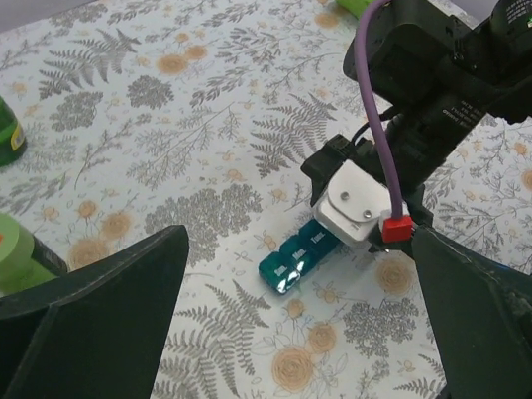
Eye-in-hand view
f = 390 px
Horizontally speaking, is the bottle @ 11,145 right of the tool tip? Write 1 for yes and 0 for no.
0
Would moving the gripper 15 cm in its pointing direction leave it still before the bottle @ 11,145? Write 1 for yes and 0 for no.
1
